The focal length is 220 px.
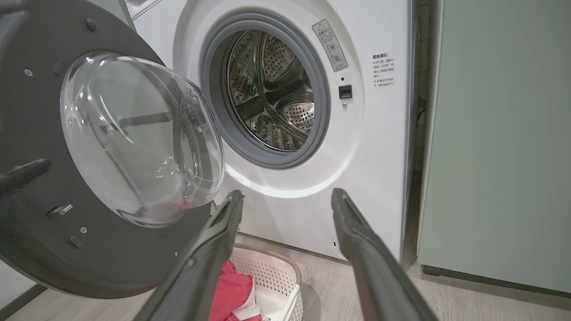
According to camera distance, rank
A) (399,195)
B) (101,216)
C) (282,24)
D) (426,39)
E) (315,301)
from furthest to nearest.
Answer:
1. (315,301)
2. (399,195)
3. (282,24)
4. (426,39)
5. (101,216)

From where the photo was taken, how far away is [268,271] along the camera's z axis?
555 mm

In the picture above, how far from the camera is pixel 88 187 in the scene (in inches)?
9.47

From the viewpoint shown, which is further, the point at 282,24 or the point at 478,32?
the point at 282,24

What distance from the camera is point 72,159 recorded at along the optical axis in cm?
23.1

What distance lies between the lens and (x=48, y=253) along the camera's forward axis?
7.62 inches

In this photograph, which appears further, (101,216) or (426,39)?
(426,39)

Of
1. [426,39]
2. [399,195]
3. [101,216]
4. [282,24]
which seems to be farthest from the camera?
[399,195]

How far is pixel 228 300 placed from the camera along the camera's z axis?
0.488 metres

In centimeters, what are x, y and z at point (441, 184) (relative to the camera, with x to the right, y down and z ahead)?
(27.4, 4.0, 37.5)

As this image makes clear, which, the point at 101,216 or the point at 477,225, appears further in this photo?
the point at 477,225

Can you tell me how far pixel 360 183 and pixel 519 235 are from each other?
0.278m

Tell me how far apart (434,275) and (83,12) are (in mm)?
845

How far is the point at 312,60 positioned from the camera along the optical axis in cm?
38.0

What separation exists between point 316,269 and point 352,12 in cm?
62.0

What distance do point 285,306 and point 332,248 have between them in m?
0.248

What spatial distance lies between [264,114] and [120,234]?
622mm

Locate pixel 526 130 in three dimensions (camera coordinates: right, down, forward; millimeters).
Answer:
(333, -44, 284)

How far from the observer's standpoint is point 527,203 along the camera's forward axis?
1.074ft

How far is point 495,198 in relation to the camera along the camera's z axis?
34.6 cm

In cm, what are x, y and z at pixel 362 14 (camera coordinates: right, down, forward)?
(11.0, -20.7, 30.1)

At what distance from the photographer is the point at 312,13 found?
0.345 meters

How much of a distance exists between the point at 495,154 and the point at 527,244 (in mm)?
193
